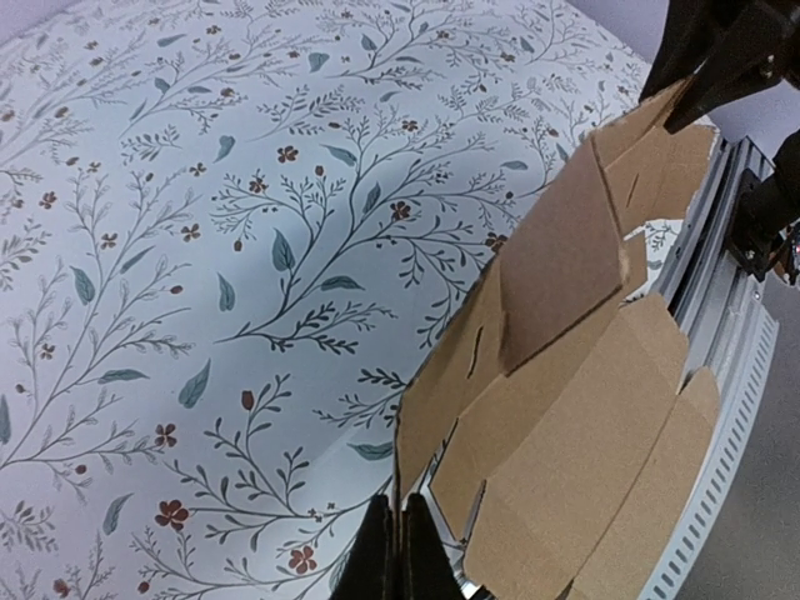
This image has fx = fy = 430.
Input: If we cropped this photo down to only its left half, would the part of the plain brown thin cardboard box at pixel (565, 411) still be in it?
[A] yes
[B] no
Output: [B] no
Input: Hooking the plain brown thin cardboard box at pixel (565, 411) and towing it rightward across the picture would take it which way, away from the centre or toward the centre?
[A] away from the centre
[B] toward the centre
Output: [A] away from the centre
